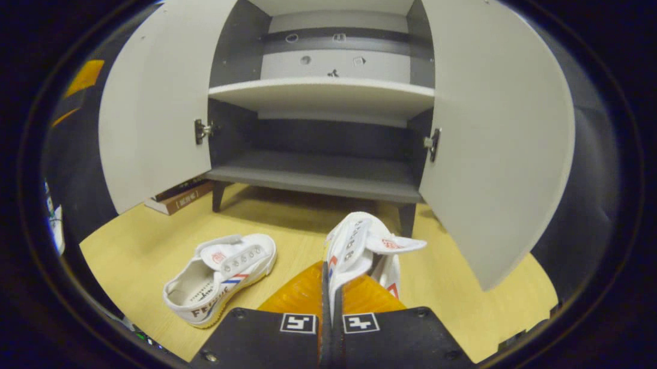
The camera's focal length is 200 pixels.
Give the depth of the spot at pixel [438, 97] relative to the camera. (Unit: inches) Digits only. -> 9.7
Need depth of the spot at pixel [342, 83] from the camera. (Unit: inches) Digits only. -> 10.9
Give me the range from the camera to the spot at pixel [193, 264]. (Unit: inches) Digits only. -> 6.9
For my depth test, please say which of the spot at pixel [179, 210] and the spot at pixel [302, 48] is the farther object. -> spot at pixel [302, 48]
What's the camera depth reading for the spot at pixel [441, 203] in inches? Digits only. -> 9.1
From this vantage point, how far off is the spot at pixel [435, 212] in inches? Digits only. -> 9.9
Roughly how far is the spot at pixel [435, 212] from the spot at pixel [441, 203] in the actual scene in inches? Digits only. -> 0.9
